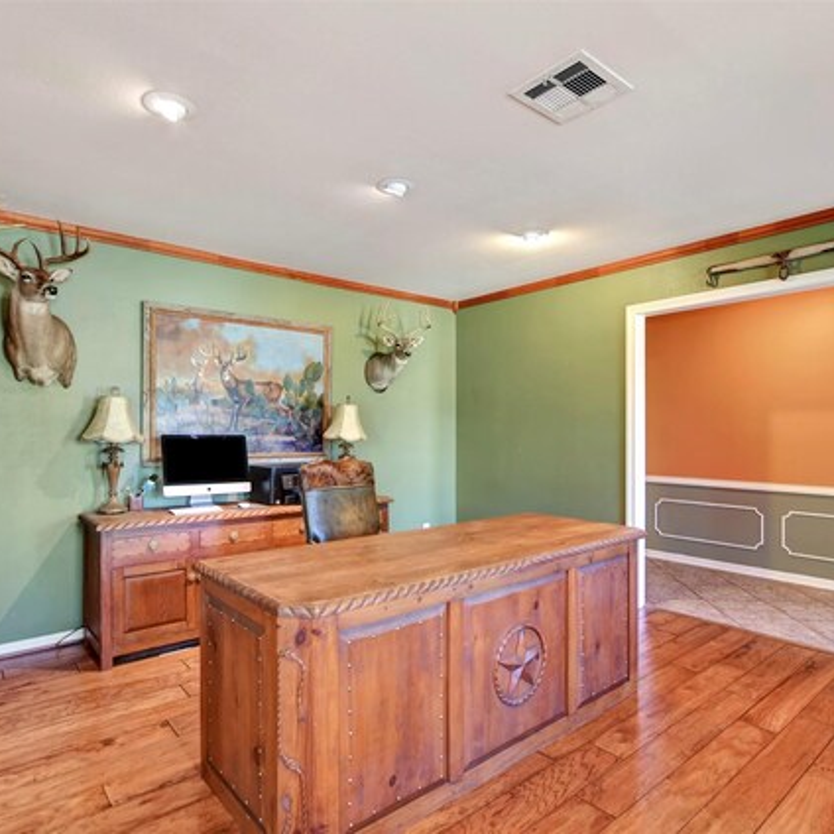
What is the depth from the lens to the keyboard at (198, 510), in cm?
346.9
